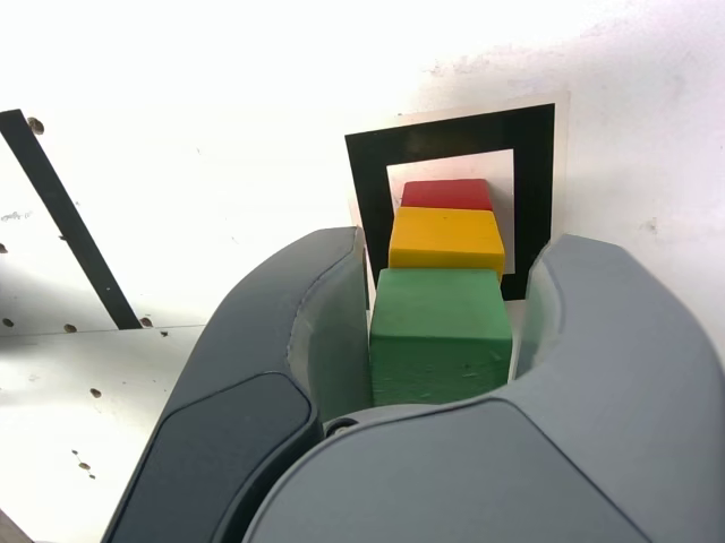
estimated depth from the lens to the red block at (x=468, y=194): 21.0 cm
